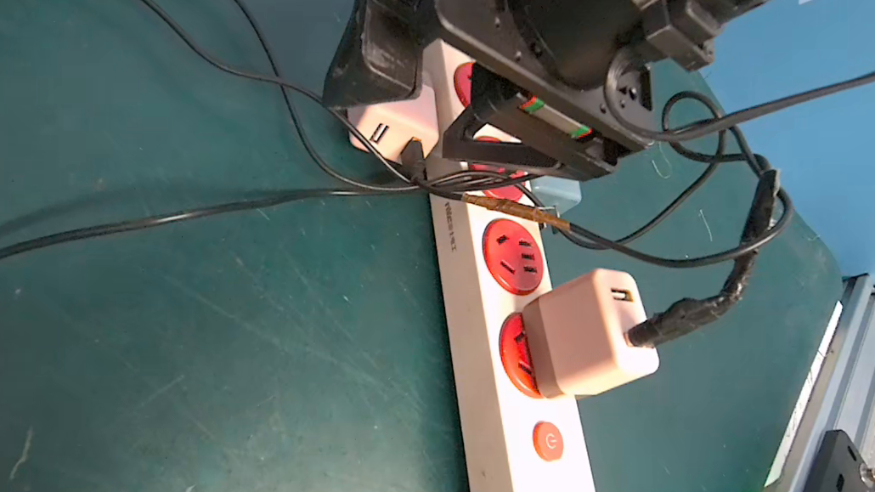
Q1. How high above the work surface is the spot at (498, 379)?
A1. 2.8 cm

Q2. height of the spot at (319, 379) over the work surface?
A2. 0.0 cm

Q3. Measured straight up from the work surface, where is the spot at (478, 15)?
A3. 12.5 cm

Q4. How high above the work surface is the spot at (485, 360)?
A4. 2.3 cm

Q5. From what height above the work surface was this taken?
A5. 22.1 cm

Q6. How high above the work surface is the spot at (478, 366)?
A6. 1.9 cm

